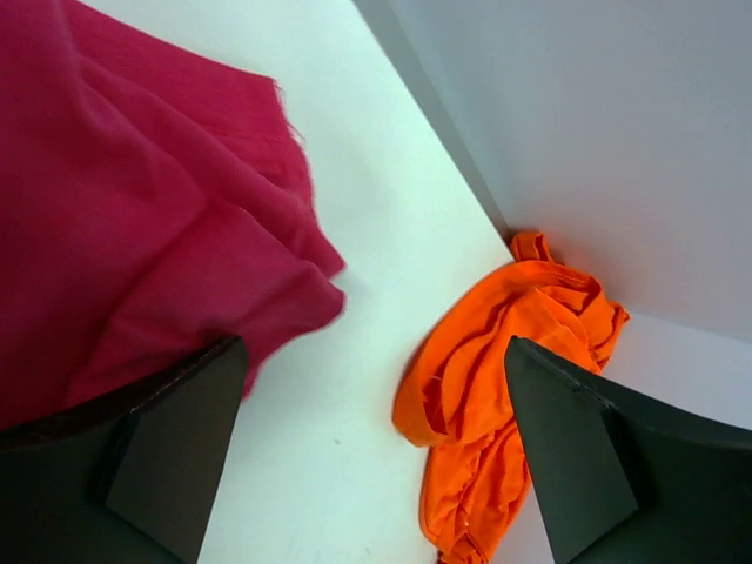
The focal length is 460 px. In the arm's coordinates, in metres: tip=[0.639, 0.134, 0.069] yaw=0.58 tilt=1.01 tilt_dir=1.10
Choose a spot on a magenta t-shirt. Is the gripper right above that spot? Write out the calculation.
Magenta t-shirt: pixel (129, 223)
Going straight down, the gripper lands at: (302, 318)
Offset right in the picture ≈ -0.048 m
Offset up in the picture ≈ 0.046 m
Picture right, in the arm's axes = (cos(yaw), sin(yaw)) = (cos(0.58), sin(0.58)) = (0.836, 0.548)
Picture up, in the arm's axes = (-sin(yaw), cos(yaw)) = (-0.548, 0.836)
Move = offset right × picture right + offset up × picture up = -0.048 × (0.836, 0.548) + 0.046 × (-0.548, 0.836) = (-0.065, 0.012) m
New position = tip + move = (0.639, 0.134) + (-0.065, 0.012) = (0.574, 0.146) m
Distance to move = √((-0.065)² + 0.012²) = 0.066 m
Lined up (within 0.02 m)? 0.066 ≥ 0.02, so no
